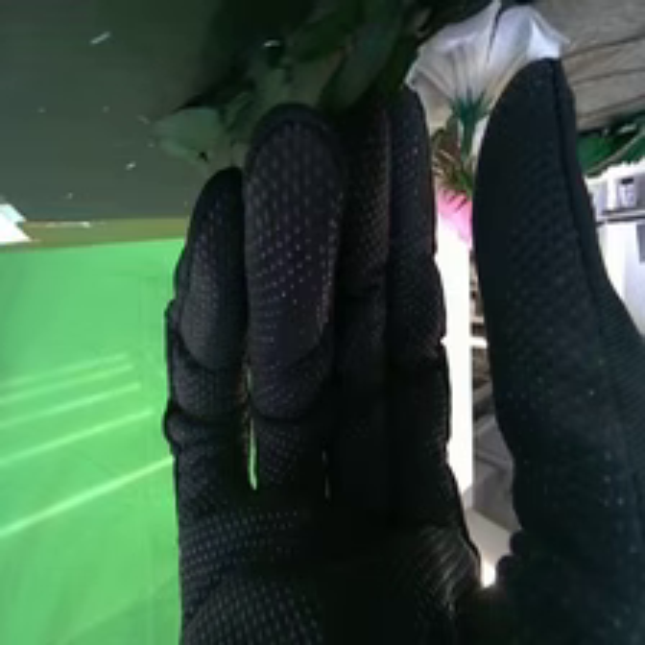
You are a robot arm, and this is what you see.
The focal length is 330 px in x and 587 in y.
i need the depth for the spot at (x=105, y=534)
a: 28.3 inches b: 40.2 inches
b
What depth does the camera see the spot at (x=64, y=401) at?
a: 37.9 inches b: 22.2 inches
a
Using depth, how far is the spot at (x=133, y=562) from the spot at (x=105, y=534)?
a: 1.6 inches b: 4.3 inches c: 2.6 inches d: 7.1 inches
b
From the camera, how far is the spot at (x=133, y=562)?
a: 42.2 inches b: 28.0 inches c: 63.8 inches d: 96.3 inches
a
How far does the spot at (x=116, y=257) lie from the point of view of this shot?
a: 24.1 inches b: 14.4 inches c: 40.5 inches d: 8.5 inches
c
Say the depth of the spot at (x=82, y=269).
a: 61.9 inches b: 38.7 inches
b
